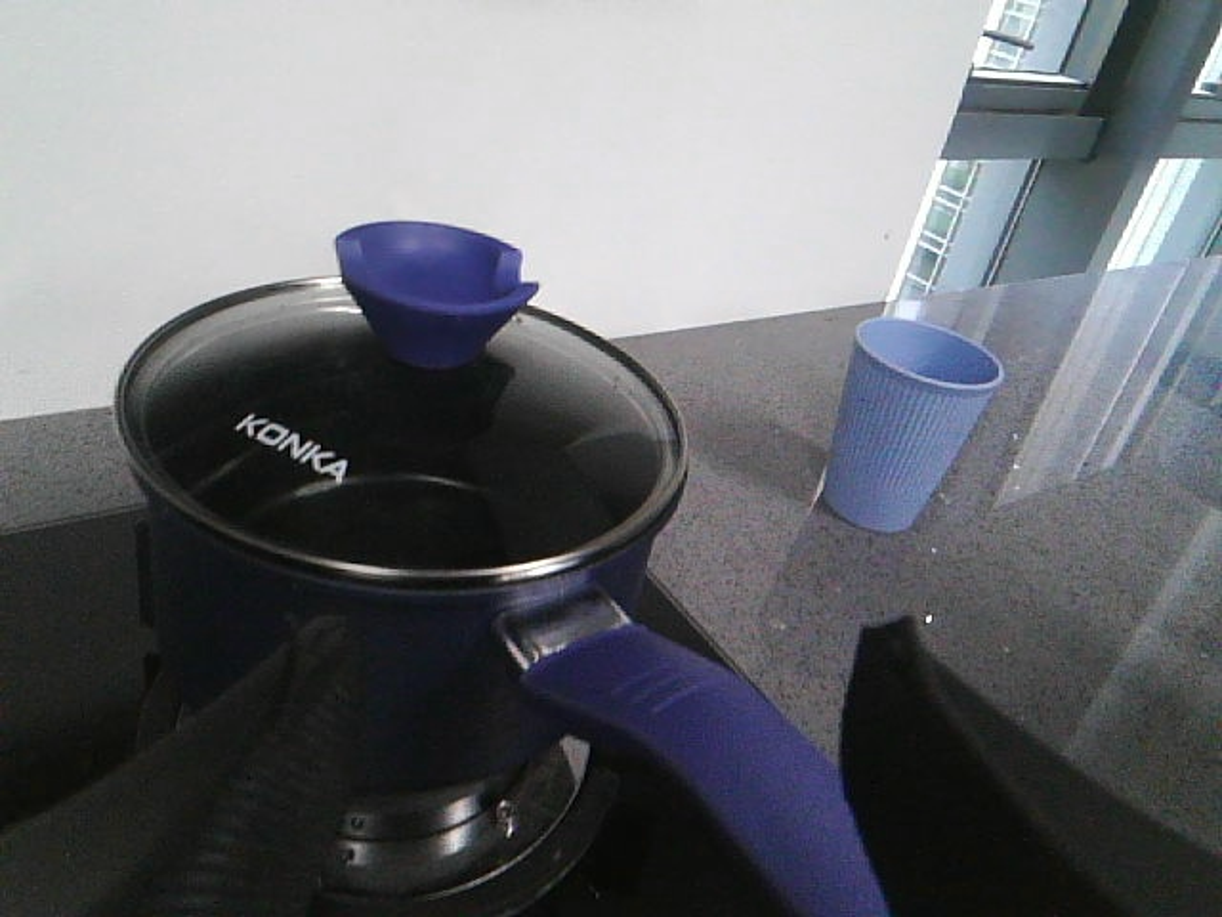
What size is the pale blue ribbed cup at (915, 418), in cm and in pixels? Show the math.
Actual size ≈ 12.1 cm
Edge pixels: (890, 531), (936, 326)
Size in the image = √((936 − 890)² + (531 − 326)²) = 210 px
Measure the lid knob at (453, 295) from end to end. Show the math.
Actual size ≈ 4.7 cm
Edge pixels: (352, 295), (531, 295)
Size in the image = 531 − 352 = 179 px
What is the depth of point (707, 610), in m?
0.455
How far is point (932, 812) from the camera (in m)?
0.092
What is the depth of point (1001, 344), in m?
0.802
